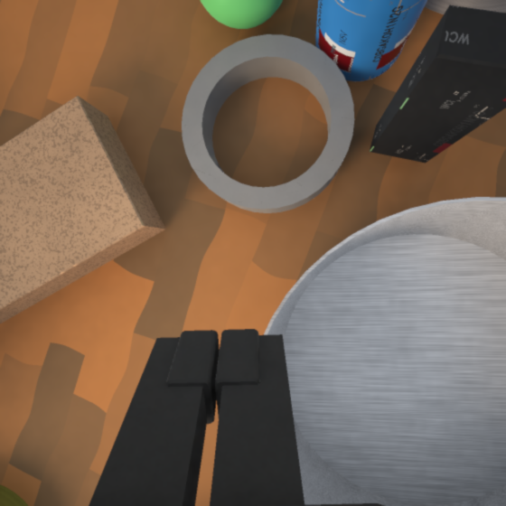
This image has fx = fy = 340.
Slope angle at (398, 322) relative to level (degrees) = 0
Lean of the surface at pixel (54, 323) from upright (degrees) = 90
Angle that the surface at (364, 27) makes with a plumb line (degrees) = 0
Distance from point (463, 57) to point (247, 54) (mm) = 129
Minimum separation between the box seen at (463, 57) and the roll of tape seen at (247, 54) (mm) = 14
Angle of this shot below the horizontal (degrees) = 82
